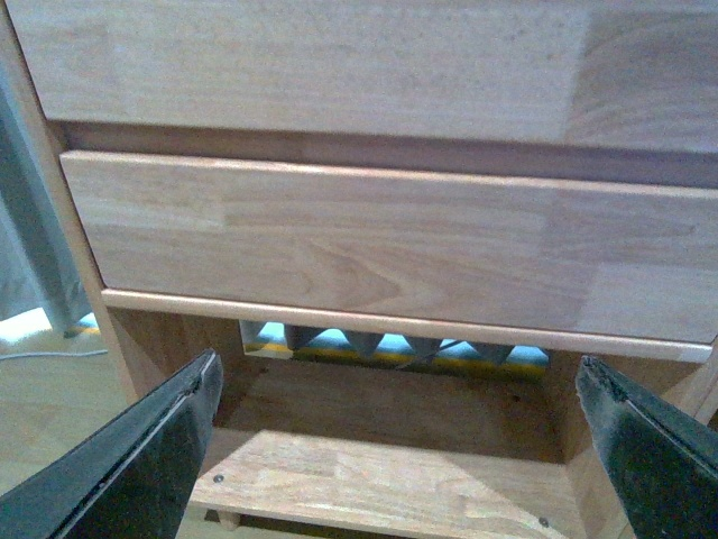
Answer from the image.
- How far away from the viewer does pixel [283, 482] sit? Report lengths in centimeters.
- Close to 65.0 centimeters.
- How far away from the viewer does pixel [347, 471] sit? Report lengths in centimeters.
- Close to 66.8 centimeters.
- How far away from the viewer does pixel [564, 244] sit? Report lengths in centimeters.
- Close to 34.1 centimeters.
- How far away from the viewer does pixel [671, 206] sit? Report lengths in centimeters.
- Close to 31.2 centimeters.
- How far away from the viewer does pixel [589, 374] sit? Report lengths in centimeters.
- Close to 9.9 centimeters.
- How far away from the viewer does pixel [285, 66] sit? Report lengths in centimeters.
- Close to 29.4 centimeters.
